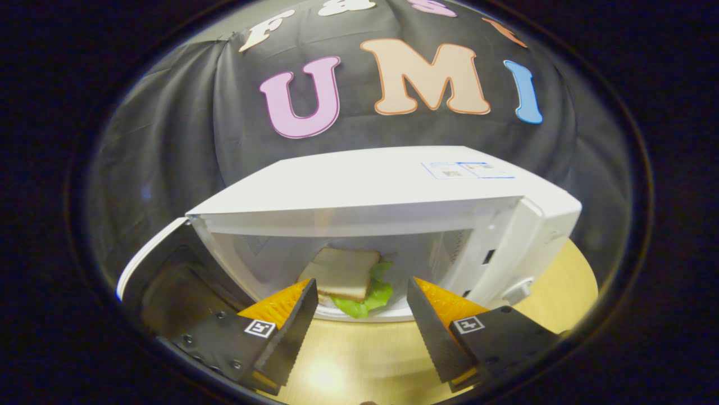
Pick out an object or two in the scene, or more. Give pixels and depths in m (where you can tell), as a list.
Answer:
- wooden desk (359, 360)
- white microwave oven (393, 185): 0.138 m

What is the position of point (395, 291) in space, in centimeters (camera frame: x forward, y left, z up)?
(24.5, -5.4, -14.2)

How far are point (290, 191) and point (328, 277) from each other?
0.16 m

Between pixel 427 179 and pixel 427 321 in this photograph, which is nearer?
pixel 427 321

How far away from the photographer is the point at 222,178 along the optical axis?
0.66m

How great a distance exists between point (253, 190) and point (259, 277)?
0.545 ft

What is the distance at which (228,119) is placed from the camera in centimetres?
49.5

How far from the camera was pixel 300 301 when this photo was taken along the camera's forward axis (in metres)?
0.10

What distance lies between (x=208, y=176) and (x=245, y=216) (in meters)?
0.76

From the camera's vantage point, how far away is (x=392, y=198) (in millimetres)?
118

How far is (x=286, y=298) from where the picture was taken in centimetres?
10.6

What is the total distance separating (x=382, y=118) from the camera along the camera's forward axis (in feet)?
1.47

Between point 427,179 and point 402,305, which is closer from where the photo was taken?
point 427,179

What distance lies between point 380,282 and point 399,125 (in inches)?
17.54

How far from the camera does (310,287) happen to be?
0.13 m

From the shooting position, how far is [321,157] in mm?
321

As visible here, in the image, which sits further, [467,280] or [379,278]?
[379,278]

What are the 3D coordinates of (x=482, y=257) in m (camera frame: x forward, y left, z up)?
(0.132, -0.112, -0.050)
